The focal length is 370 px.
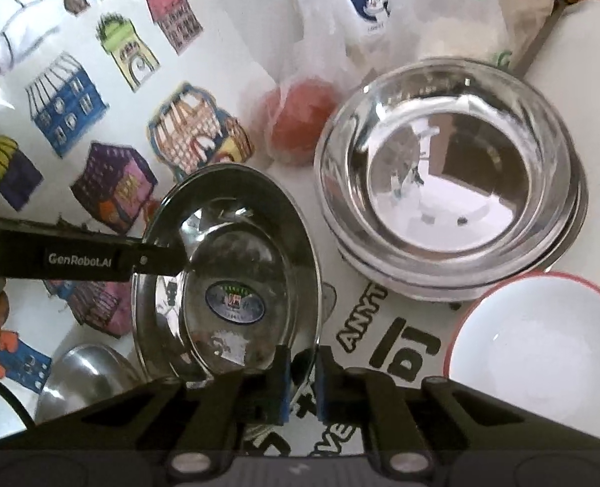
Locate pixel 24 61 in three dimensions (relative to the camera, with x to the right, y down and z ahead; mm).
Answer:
(-190, -131, 182)

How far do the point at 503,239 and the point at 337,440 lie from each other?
143 mm

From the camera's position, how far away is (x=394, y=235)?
8.96 inches

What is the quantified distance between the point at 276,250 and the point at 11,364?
237 mm

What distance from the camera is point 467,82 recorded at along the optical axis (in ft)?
0.71

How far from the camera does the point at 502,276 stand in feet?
0.53

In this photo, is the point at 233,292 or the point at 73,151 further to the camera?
the point at 73,151

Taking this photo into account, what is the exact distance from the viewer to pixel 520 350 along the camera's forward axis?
0.461 ft

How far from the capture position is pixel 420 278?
0.19 m

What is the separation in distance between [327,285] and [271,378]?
143 millimetres

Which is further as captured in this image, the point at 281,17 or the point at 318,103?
the point at 281,17

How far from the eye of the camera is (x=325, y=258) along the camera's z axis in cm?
25.7

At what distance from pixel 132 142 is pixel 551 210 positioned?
28.8cm

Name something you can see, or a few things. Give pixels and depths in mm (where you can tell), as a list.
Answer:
- small steel bowl [86, 379]: 226 mm
- red-rimmed white bowl [542, 353]
- plate [245, 238]: 196 mm

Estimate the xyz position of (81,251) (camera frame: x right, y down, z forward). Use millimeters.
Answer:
(-92, 2, 137)

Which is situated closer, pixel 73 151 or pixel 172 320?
pixel 172 320

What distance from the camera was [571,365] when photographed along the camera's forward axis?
13.6 cm

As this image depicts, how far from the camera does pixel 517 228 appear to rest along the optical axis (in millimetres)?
180
